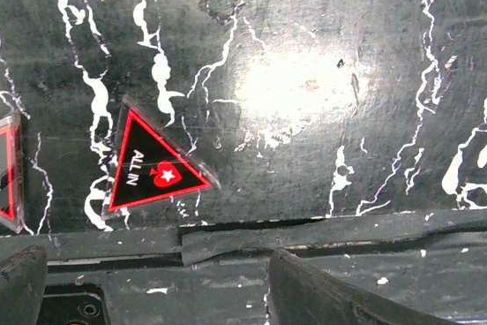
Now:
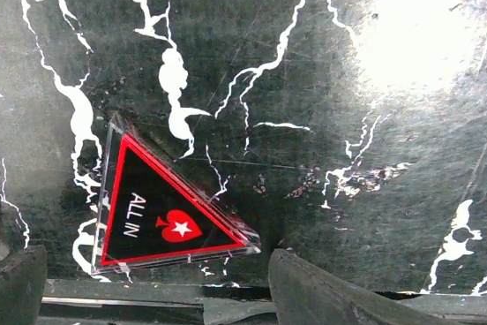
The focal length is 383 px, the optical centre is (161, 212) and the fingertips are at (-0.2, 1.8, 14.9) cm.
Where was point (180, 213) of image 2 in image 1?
[167, 163]
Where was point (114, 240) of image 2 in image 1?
[119, 189]
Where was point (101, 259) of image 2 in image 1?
[108, 206]
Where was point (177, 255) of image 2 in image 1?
[164, 197]
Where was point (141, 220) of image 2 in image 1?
[140, 171]
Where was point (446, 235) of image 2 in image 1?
[334, 171]
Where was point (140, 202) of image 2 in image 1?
[140, 157]
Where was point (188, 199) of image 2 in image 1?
[172, 153]
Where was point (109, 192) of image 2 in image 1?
[118, 151]
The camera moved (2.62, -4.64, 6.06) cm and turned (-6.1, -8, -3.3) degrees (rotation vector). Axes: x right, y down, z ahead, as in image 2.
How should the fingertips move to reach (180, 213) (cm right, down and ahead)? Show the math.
In image 1: (167, 163)
Lens distortion: small
Corrected for the turn = (167, 163) rotated by (6.1, 8, 3.3) degrees = (226, 122)
Disparity in y = 122 - 213 = -91 px
Pixels from centre = 122 - 212 = -90 px
Depth = (focal length * move down - pixels from centre * move ahead) / disparity = (383 * (-4.64) - (-90) * 6.06) / (-91) = (-1777.12 - (-545.4)) / (-91) = -1231.72 / (-91) = 13.5 cm
Right of the camera = (x - centre x) * depth / focal length = (180 - 161) * 13.5 / 383 = 0.7 cm
Down from the camera = (y - centre y) * depth / focal length = (213 - 212) * 13.5 / 383 = 0.0 cm
Offset = (right, down, depth) - fingertips = (0.7, 0.0, 13.5) - (-0.2, 1.8, 14.9) = (0.9, -1.8, -1.4) cm
Is that point where the fingertips would close? no
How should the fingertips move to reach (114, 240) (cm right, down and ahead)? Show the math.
In image 1: (119, 189)
Lens distortion: small
Corrected for the turn = (119, 189) rotated by (6.1, 8, 3.3) degrees = (175, 147)
Disparity in y = 147 - 240 = -93 px
Pixels from centre = 147 - 212 = -65 px
Depth = (focal length * move down - pixels from centre * move ahead) / disparity = (383 * (-4.64) - (-65) * 6.06) / (-93) = (-1777.12 - (-393.9)) / (-93) = -1383.22 / (-93) = 14.9 cm
Right of the camera = (x - centre x) * depth / focal length = (114 - 161) * 14.9 / 383 = -1.8 cm
Down from the camera = (y - centre y) * depth / focal length = (240 - 212) * 14.9 / 383 = 1.1 cm
Offset = (right, down, depth) - fingertips = (-1.8, 1.1, 14.9) - (-0.2, 1.8, 14.9) = (-1.6, -0.7, 0.0) cm
Is that point where the fingertips would close? yes
